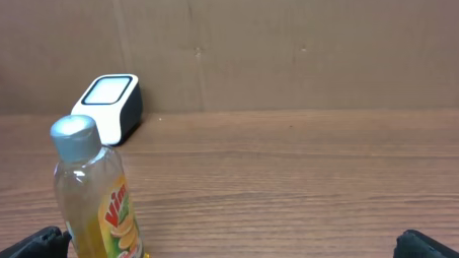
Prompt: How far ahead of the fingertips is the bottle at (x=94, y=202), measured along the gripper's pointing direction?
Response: About 0.128 m.

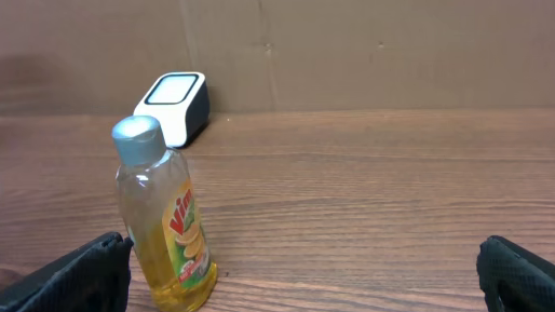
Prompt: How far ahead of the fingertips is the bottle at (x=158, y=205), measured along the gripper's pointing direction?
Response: About 0.129 m.

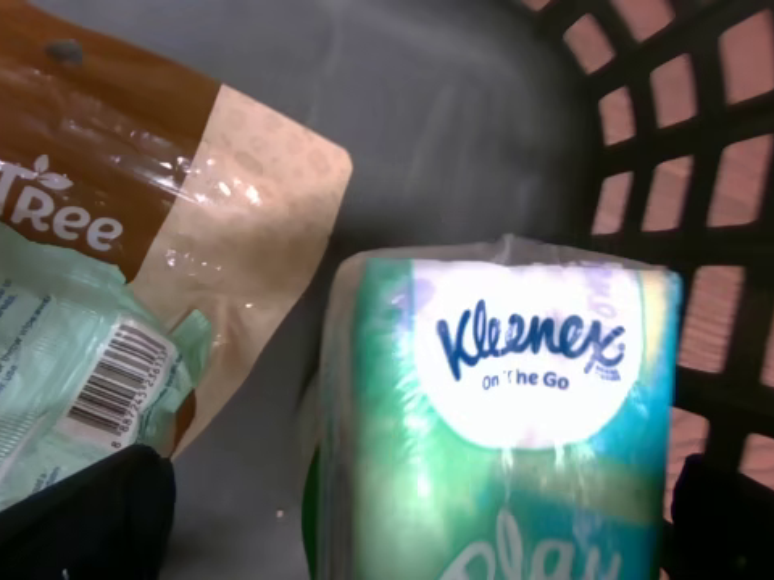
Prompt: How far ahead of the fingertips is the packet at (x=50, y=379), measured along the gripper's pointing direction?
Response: About 0.024 m.

